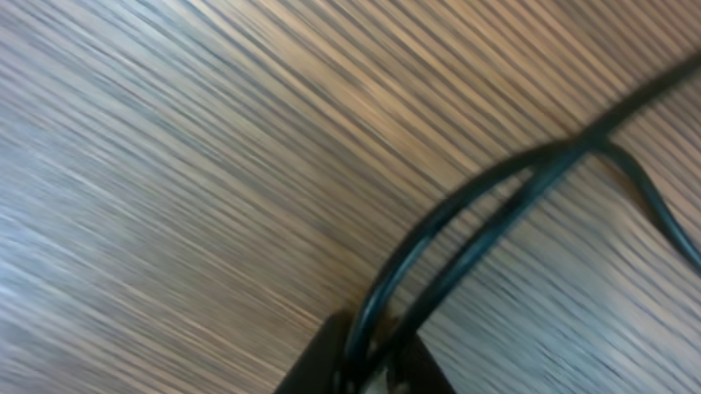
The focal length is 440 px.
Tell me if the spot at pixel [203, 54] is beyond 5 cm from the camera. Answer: yes
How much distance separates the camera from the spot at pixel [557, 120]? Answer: 9.2 cm
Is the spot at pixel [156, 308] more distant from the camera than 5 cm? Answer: yes
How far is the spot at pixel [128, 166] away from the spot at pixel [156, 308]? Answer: 3.1 cm
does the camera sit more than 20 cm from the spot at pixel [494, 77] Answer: no
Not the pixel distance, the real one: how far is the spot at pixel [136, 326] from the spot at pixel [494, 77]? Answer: 9.2 cm
